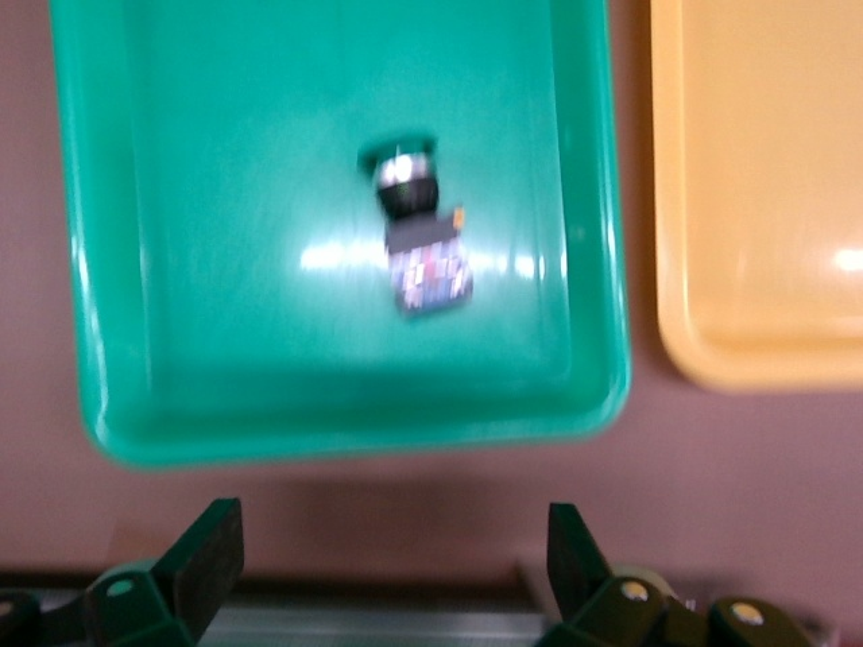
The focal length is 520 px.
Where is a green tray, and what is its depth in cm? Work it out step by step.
Pixel: (244, 336)
Endpoints: (70, 235), (618, 202)
Size in the image = √((618 - 70)² + (235 - 202)²) = 549 px
Actual size ≈ 25.0 cm
Distance = focal length · actual size / size in the image = 520 · 25.0 / 549 = 23.7 cm
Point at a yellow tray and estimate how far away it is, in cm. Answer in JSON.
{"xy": [759, 80], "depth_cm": 26.6}
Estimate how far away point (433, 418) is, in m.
0.248
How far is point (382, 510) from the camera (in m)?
0.263
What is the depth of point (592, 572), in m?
0.114
